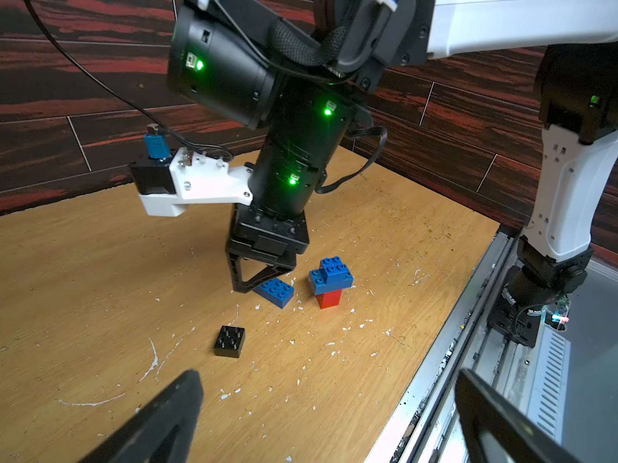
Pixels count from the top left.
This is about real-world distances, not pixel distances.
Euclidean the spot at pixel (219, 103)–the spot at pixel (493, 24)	18.7 centimeters
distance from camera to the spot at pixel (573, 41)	19.0 centimeters
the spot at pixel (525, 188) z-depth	63.6 centimeters
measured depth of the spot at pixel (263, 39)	16.2 centimeters
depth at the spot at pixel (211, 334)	37.2 centimeters
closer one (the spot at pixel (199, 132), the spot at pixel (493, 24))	the spot at pixel (493, 24)
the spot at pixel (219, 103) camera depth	17.4 centimeters
